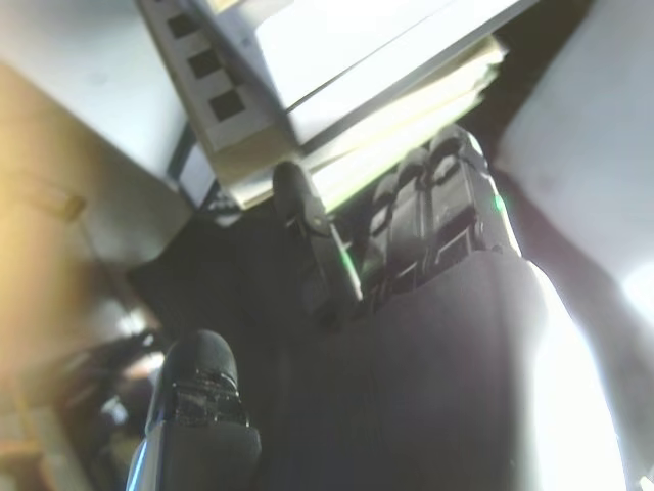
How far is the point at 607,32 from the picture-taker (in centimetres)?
23.0

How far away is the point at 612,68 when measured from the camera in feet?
0.790

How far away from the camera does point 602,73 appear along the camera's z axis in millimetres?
249
